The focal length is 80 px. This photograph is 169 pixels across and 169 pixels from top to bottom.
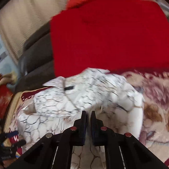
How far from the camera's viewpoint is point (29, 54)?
582 millimetres

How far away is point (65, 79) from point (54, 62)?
147 millimetres

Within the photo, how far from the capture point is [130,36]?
30.6 centimetres

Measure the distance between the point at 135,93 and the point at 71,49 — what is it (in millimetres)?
391

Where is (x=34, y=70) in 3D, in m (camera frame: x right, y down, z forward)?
(-0.419, -0.126, 0.576)

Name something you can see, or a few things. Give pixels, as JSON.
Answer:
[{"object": "red cushion", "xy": [1, 98]}]

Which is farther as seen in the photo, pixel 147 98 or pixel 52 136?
pixel 147 98

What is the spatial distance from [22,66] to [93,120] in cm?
99.1

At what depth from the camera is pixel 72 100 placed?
0.27m

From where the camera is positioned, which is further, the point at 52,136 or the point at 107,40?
the point at 107,40

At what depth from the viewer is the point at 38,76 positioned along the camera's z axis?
537 mm

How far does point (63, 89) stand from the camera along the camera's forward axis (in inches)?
12.88

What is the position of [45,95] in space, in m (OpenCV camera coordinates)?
(-0.164, 0.045, 0.304)

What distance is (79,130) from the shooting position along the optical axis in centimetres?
7.5

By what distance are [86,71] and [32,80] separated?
0.52 meters

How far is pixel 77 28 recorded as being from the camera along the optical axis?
389 mm

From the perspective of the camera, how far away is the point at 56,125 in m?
0.20

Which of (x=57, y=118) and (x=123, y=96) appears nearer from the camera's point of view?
(x=123, y=96)
